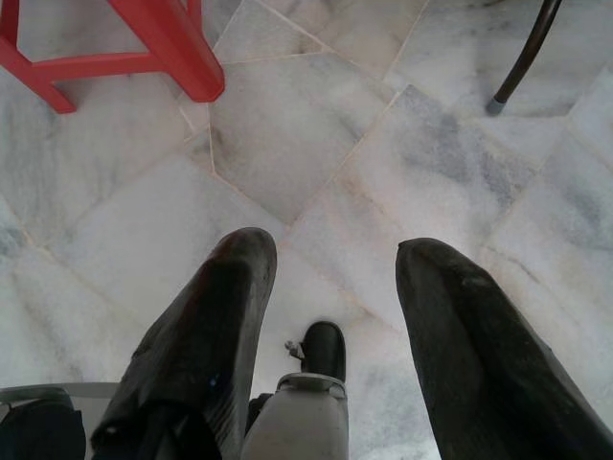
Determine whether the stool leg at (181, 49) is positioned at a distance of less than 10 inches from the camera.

no

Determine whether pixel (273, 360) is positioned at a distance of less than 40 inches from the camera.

yes

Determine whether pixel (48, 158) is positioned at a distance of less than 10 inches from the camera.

no

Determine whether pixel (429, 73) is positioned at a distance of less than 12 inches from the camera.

no

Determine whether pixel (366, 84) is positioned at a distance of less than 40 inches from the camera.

yes

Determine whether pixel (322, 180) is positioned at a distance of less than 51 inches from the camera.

yes

